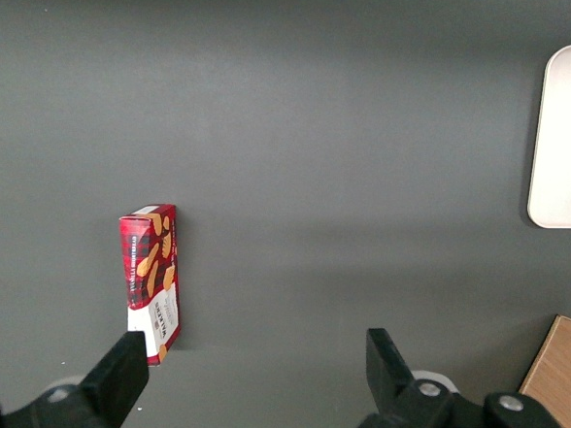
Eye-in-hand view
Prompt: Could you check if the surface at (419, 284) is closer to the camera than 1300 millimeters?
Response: yes

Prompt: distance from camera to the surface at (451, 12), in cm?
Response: 50.6

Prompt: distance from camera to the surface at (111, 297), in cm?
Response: 56.1

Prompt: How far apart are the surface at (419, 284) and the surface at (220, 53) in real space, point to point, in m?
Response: 0.441

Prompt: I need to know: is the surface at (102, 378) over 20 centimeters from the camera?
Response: no

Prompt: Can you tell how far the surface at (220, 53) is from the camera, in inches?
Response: 20.0

